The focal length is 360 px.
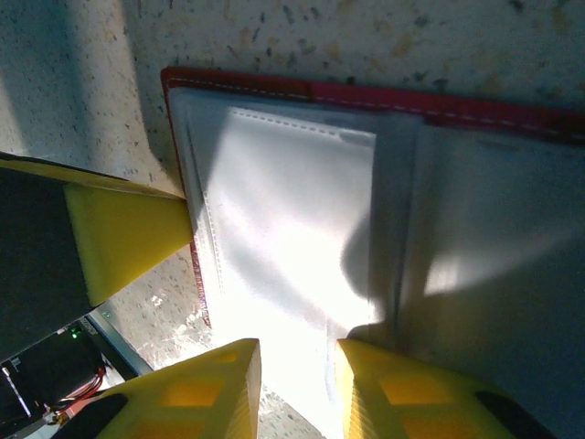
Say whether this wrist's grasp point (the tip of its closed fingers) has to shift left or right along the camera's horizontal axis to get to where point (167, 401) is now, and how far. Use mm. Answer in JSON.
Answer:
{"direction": "left", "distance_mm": 25}

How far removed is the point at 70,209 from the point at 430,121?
3.55 inches

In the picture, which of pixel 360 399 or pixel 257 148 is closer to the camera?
pixel 360 399

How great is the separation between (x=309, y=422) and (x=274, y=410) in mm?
26

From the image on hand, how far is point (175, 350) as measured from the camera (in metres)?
0.223

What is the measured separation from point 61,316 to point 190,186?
51 mm

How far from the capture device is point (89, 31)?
13.3 centimetres

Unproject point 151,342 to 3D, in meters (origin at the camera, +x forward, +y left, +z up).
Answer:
(0.255, 0.102, -0.085)

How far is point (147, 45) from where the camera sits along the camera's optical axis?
0.366 feet

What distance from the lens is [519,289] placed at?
0.061 metres

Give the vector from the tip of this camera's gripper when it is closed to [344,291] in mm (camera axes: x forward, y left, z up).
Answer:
(-6, -11, 18)

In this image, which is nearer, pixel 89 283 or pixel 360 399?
pixel 360 399

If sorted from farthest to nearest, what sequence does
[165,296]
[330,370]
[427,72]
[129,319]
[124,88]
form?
[129,319] → [165,296] → [124,88] → [330,370] → [427,72]

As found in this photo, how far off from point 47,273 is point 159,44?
7.3 centimetres

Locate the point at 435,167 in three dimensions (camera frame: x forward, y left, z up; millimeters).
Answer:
(62, -25, 10)

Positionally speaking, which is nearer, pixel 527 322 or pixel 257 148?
pixel 527 322

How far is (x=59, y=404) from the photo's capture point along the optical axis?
1.187 ft

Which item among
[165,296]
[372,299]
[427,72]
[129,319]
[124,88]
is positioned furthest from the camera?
[129,319]

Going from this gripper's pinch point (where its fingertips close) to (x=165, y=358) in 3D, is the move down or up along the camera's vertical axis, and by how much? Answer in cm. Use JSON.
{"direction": "down", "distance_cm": 5.9}

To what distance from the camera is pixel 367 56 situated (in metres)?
0.066

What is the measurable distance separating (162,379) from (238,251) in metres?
0.049

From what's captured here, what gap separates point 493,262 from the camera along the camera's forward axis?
0.062 meters

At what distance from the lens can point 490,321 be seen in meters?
0.067

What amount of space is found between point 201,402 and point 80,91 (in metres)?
0.153

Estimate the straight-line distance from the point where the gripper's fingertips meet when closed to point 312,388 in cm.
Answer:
3.3

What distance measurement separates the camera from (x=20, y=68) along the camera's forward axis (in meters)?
0.205

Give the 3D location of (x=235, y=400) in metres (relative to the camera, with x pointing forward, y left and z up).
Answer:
(0.061, 0.010, -0.031)
